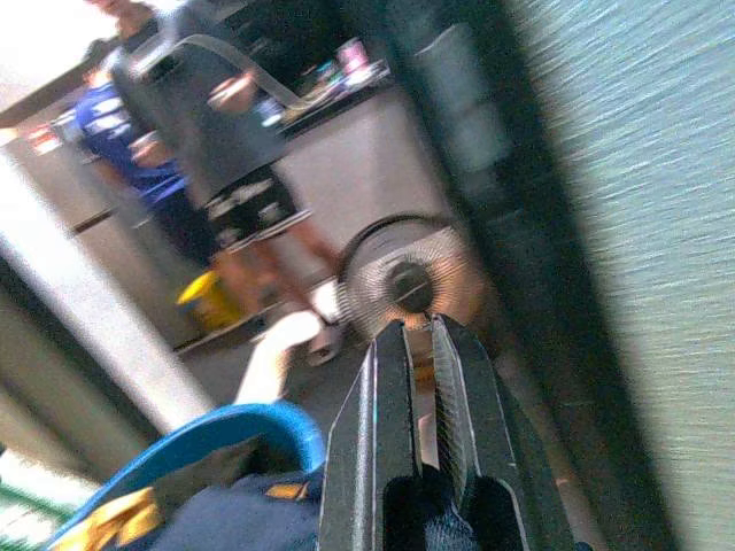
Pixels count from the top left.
1. how much behind the point at [484, 414] is the point at [173, 496]
Report lengths in millimeters. No need to be exact. Tell me briefly.
327 millimetres behind.
2. Please tell me the depth of the point at [380, 304] as seen from the camera. Report lengths in millimeters. No need to be exact. Answer in a sentence.
I'd estimate 925 millimetres.
3. depth of the point at [448, 435]
Report lengths in millimeters. No need to be exact. Answer in a sentence.
Its depth is about 75 millimetres.
4. What depth would a depth sensor at the camera report for the point at [21, 232] in millimeters? No need to be exact. Tell me briefly.
Maybe 1006 millimetres.
